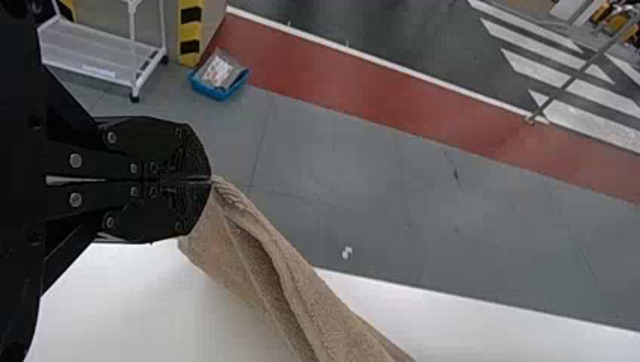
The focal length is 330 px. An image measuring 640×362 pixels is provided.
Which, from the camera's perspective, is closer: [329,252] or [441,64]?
[329,252]

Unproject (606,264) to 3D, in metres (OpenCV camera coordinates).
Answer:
(1.760, 0.526, 1.993)

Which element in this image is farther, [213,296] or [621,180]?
[621,180]

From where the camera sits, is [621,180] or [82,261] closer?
[82,261]

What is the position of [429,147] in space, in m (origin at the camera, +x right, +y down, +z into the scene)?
(0.732, -0.218, 2.191)

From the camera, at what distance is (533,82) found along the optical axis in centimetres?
369.8

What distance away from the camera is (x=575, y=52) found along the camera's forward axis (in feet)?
17.226

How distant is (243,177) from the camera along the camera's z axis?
1540mm

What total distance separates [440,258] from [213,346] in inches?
56.63

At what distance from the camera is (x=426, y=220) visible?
1.733 metres

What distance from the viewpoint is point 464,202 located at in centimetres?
193.2

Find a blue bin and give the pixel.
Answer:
(219, 80)

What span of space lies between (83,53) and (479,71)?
132.85 inches

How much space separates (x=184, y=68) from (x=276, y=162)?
843mm

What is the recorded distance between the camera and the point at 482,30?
14.242 feet

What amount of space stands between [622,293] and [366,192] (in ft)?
5.324

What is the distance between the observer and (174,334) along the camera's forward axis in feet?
1.171

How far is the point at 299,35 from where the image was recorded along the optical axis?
2.633m

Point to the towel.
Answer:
(264,264)
